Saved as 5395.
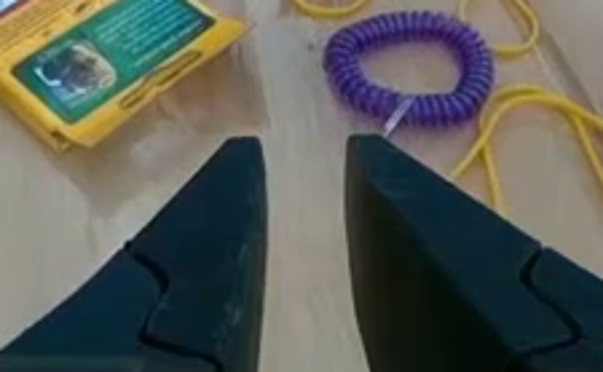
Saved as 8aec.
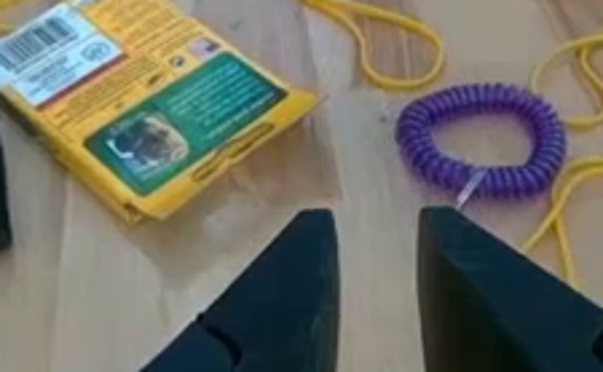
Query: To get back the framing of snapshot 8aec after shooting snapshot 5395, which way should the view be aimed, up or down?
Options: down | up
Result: up
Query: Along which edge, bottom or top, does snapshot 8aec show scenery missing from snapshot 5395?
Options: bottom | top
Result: top
